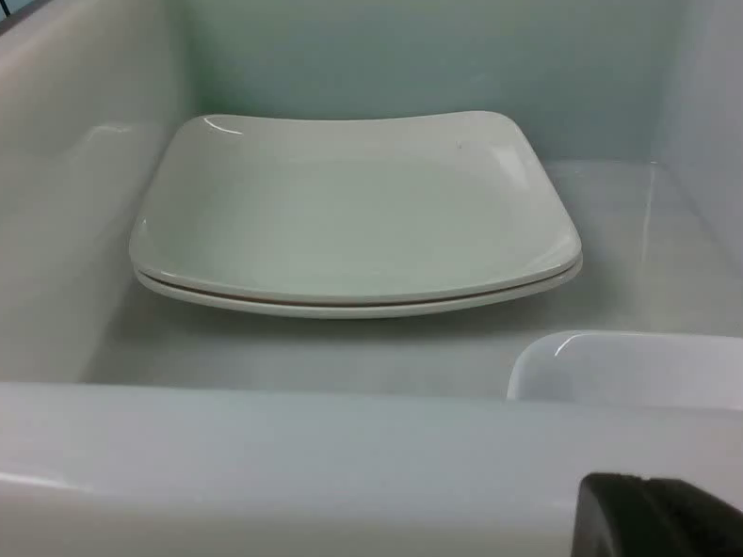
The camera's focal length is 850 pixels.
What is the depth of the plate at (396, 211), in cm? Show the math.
Physical span ≈ 23.1 cm
Edges: (141, 212), (563, 206)
Span in the image = sqrt((563 - 141)^2 + (212 - 206)^2) = 422 px
Distance = focal length * physical span / span in the image = 850 * 23.1 / 422 = 46.5 cm
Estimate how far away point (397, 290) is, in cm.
41.2
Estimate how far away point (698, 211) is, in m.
0.523
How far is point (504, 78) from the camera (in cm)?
58.1
